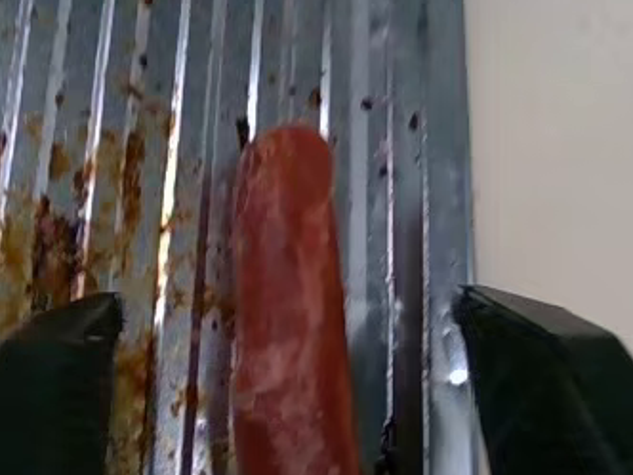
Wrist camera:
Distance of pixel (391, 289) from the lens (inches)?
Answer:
4.7 inches.
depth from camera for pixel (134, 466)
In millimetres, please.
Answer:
104 millimetres.
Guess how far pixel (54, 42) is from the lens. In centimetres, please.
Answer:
11.8 centimetres.
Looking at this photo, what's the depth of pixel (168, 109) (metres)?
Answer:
0.121 metres.
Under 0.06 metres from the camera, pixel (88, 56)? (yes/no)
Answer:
No.
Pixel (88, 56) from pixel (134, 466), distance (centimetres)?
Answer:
6.4 centimetres.
